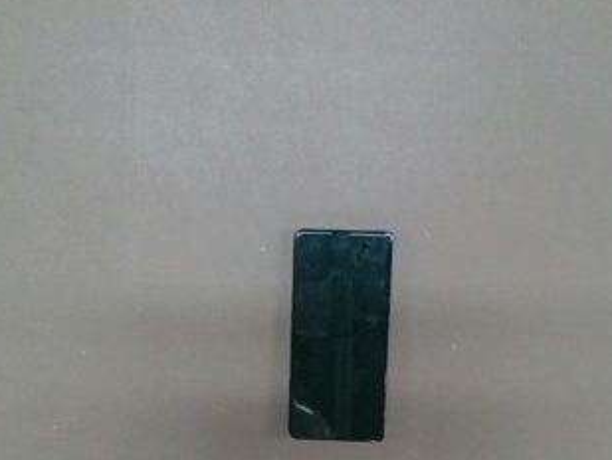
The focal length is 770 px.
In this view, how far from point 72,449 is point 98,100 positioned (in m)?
0.263

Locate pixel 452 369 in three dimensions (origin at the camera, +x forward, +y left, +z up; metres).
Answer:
(0.573, -0.110, -0.106)

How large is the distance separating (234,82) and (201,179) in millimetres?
74

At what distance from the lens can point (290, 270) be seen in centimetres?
56.8

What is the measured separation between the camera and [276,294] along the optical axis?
569 mm

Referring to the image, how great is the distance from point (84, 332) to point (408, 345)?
0.244 m

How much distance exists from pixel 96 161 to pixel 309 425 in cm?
25.0

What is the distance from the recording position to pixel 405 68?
1.835 feet

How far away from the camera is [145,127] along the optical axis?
560mm

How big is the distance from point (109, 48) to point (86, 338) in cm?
21.3

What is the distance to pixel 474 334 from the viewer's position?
572mm

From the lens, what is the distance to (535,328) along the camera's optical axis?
572 mm

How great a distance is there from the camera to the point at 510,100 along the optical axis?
0.561 metres

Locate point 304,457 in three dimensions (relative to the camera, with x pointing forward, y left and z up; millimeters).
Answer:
(577, 2, -174)

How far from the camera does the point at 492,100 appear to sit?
0.561m

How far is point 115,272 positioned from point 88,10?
0.189 m

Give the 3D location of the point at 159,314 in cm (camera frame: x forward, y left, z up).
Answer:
(56.9, 11.0, -6.3)

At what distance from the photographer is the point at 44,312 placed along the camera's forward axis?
56.8cm
